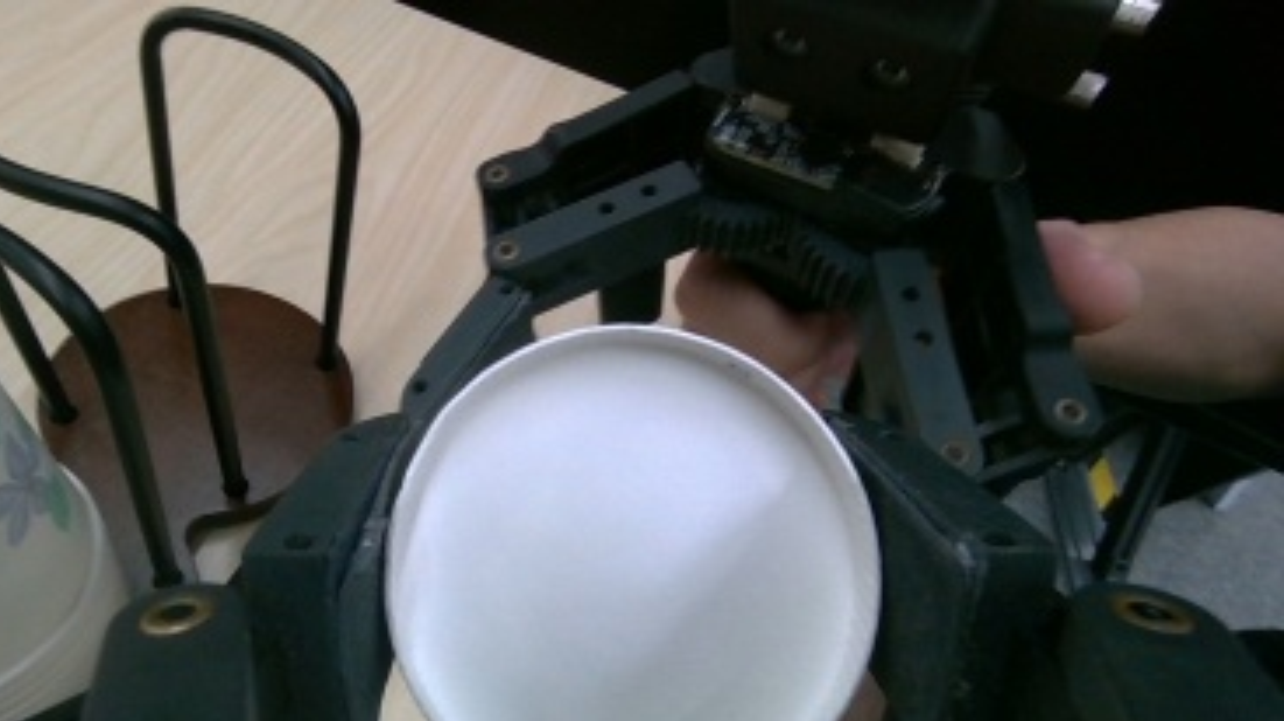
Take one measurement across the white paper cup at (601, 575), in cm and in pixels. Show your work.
Real size ≈ 4.9 cm
Endpoints: (390, 575), (876, 575)
Size in pixels = 876 - 390 = 486 px
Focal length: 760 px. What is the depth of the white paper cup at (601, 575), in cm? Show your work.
Distance from the camera = focal length * real size / size in pixels = 760 * 4.9 / 486 = 7.7 cm
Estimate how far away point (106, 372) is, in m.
0.16
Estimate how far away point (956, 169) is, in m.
0.15
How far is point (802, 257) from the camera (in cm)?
16.0
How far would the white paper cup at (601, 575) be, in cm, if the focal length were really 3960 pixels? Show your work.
Distance from the camera = focal length * real size / size in pixels = 3960 * 4.9 / 486 = 39.9 cm
